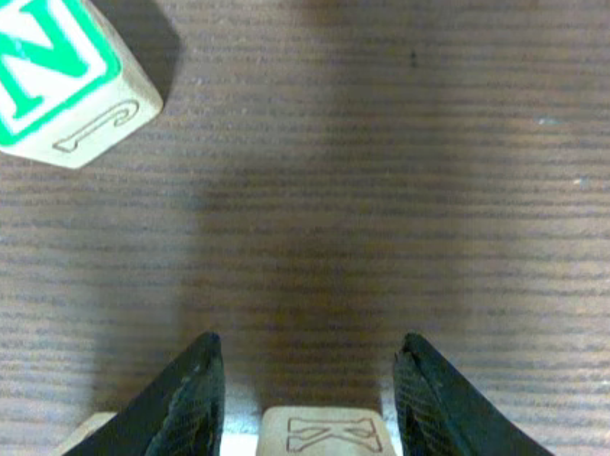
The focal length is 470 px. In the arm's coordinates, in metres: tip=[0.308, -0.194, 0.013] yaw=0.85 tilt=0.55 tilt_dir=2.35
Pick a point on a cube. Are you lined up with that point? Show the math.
Cube: at (36, 59)
Spot straight below the gripper: (298, 337)
Offset right in the picture ≈ -0.052 m
Offset up in the picture ≈ 0.059 m
Picture right, in the arm's axes = (cos(yaw), sin(yaw)) = (cos(0.85), sin(0.85)) = (0.660, 0.751)
Picture up, in the arm's axes = (-sin(yaw), cos(yaw)) = (-0.751, 0.660)
Move = offset right · picture right + offset up · picture up = -0.052 · (0.660, 0.751) + 0.059 · (-0.751, 0.660) = (-0.079, 0.000) m
Target = tip + move = (0.308, -0.194) + (-0.079, 0.000) = (0.229, -0.194) m
Distance to move = √((-0.079)² + 0.000²) = 0.079 m
Lined up (within 0.02 m)? 0.079 ≥ 0.02, so no
